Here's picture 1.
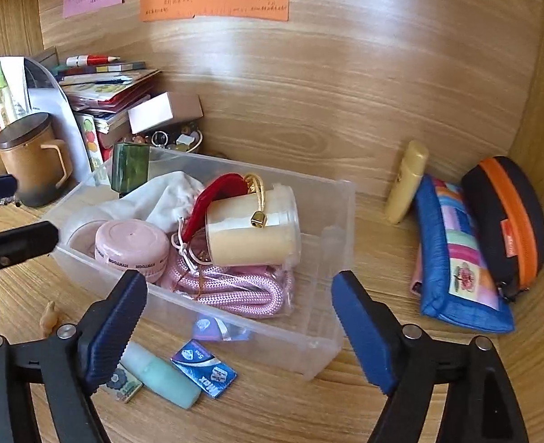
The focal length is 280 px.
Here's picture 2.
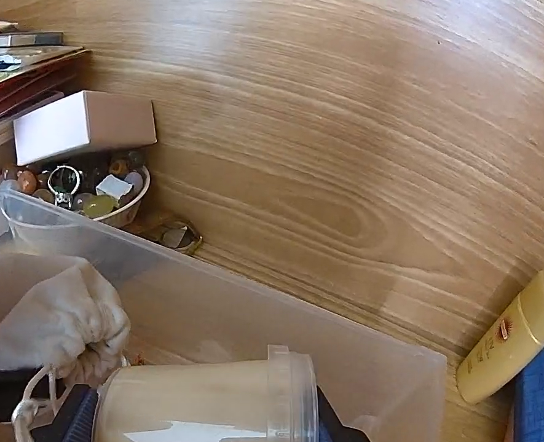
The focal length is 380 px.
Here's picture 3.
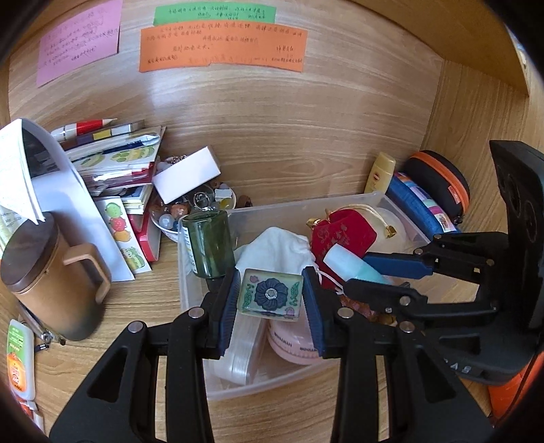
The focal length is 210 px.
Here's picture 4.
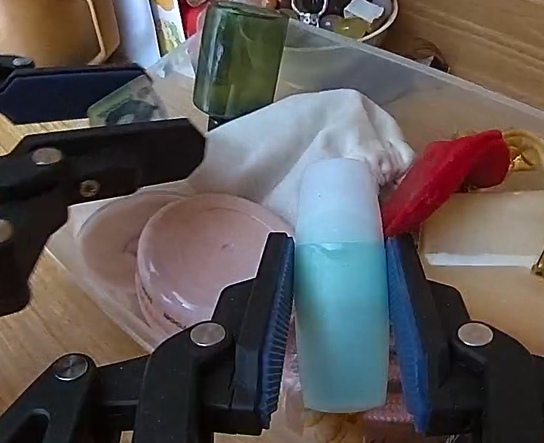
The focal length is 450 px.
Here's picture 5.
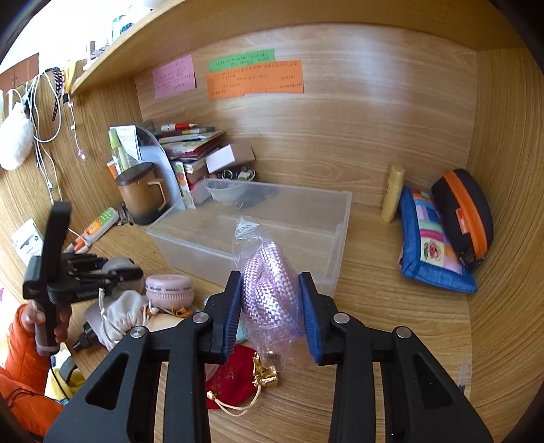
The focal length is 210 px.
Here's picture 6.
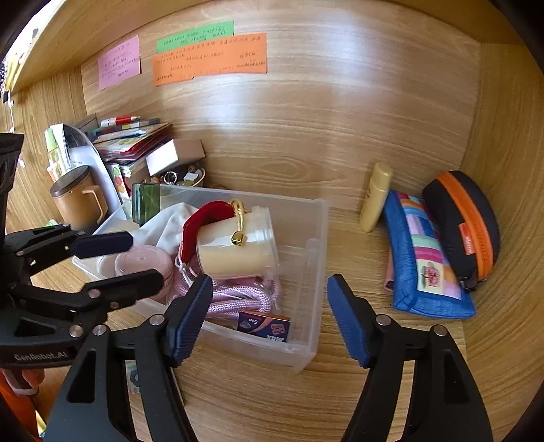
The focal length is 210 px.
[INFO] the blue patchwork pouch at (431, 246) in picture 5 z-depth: 20.4 centimetres
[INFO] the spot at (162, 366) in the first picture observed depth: 17.6 centimetres
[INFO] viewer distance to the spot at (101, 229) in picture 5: 38.5 centimetres
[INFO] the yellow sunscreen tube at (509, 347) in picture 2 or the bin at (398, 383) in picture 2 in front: the bin
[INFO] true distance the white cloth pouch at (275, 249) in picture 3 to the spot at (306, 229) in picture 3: 8.2 centimetres
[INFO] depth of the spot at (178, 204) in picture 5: 31.7 centimetres
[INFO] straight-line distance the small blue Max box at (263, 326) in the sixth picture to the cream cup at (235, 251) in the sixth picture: 7.4 centimetres
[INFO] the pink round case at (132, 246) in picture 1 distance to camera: 18.9 centimetres
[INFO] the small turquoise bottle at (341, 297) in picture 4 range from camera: 11.1 centimetres
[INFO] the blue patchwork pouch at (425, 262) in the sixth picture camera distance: 16.9 centimetres
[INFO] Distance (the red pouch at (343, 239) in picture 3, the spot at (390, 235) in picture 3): 4.9 centimetres
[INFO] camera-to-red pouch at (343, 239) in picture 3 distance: 17.5 centimetres
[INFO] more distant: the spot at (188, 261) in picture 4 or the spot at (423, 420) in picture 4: the spot at (188, 261) in picture 4
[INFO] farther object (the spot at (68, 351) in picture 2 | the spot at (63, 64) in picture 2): the spot at (63, 64) in picture 2
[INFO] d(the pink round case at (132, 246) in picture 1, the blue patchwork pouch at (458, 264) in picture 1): 27.4 centimetres
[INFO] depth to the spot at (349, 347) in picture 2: 16.1 centimetres
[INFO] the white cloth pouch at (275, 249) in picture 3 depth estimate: 18.3 centimetres
